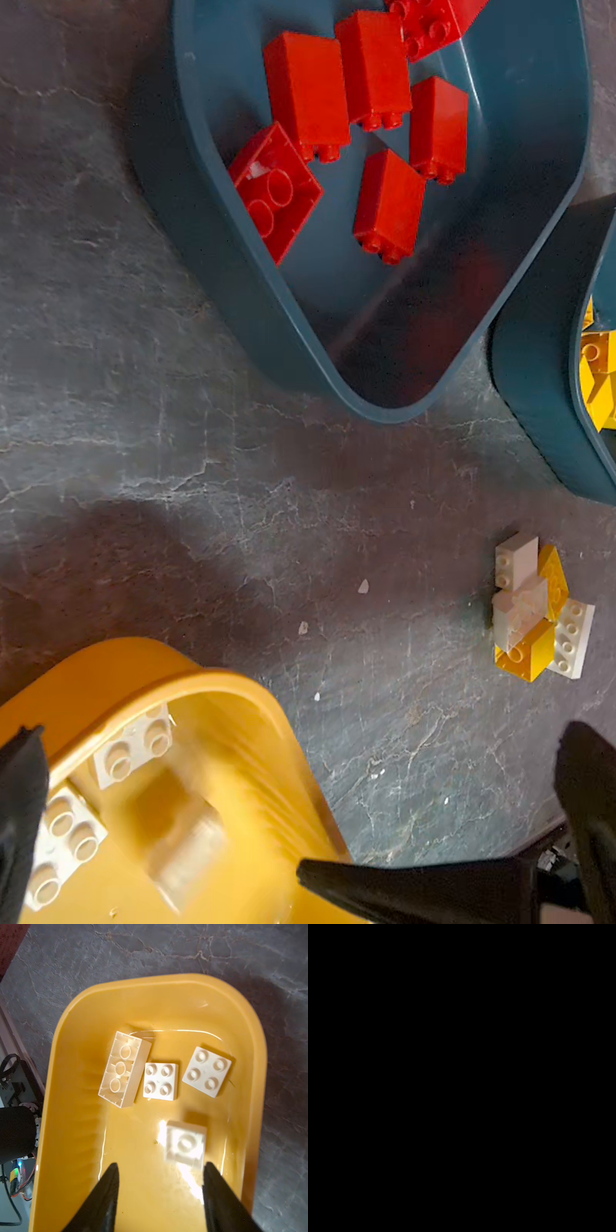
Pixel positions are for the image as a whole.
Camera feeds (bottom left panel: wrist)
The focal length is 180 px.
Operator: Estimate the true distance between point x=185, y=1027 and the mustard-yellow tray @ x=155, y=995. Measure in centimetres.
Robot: 4.9 centimeters.
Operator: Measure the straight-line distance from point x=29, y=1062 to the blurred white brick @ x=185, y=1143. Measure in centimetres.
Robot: 26.6 centimeters.
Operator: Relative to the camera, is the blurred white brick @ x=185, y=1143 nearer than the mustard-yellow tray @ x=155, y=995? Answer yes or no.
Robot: No.
